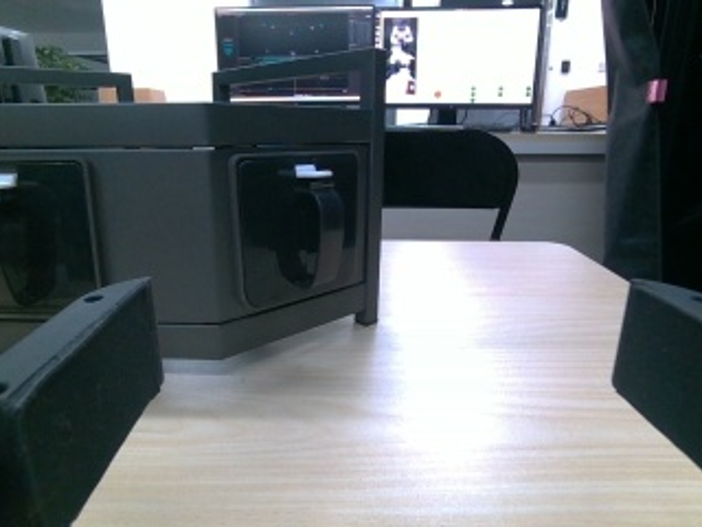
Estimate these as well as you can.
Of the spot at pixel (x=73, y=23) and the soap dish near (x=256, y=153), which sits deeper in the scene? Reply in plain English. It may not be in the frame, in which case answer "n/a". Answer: n/a
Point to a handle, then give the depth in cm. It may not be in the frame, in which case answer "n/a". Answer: (x=314, y=233), 19.4 centimeters
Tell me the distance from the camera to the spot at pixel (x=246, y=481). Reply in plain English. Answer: Roughly 14.1 centimeters.
